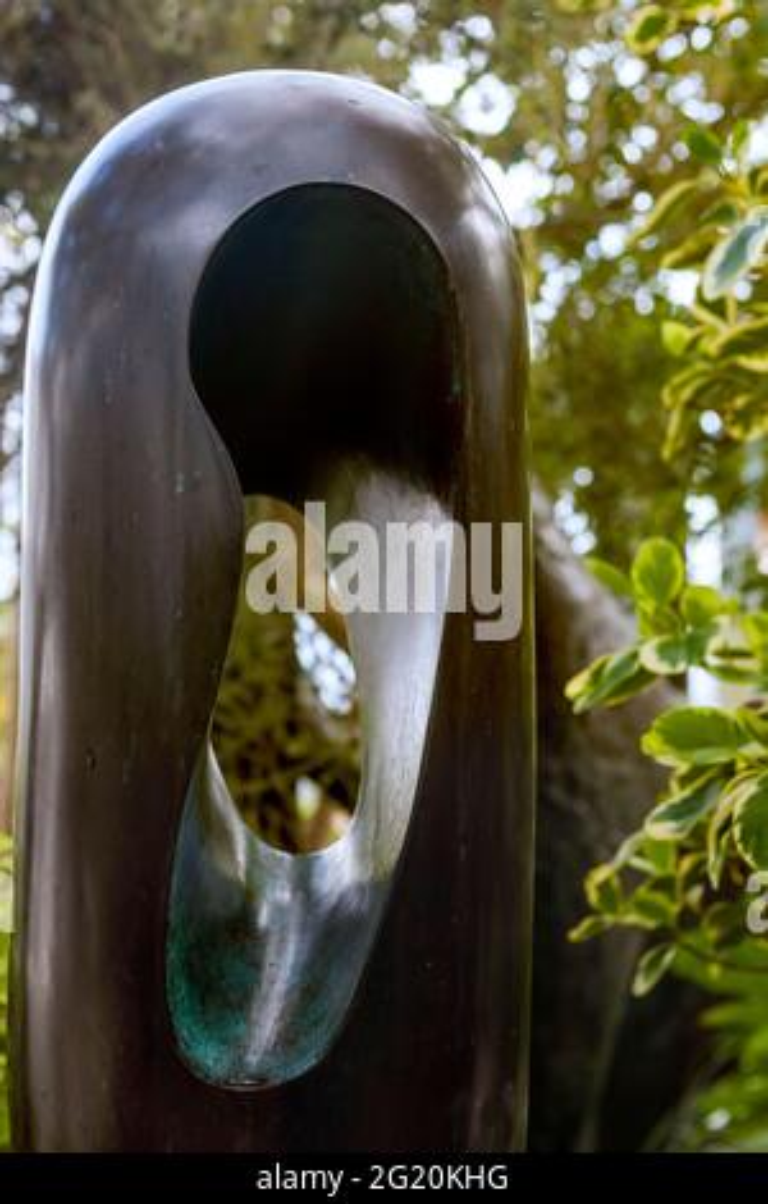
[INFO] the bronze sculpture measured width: 0.36 m.
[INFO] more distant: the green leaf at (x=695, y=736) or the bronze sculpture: The green leaf.
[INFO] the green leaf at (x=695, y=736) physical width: 0.05 m.
